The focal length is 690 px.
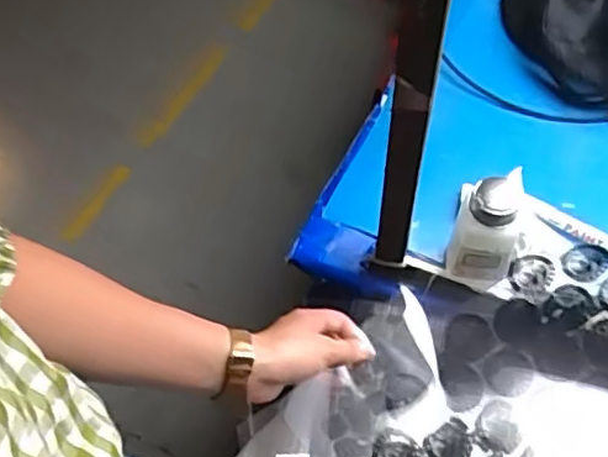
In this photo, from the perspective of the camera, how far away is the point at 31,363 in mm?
297

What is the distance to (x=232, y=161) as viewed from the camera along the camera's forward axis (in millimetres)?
2062

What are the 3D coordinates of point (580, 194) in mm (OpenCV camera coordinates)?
(320, -40, 781)

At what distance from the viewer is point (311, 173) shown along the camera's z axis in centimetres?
179.5

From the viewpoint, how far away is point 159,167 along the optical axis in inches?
86.96

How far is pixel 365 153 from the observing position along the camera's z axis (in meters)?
0.817

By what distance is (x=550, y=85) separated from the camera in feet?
2.707

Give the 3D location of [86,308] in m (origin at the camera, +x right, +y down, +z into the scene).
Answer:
(-0.139, 0.051, 0.459)

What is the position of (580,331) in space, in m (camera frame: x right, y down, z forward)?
(0.249, 0.092, 0.608)

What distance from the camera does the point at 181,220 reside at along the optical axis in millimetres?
2208

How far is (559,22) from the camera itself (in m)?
0.794

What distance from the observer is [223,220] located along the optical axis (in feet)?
6.656
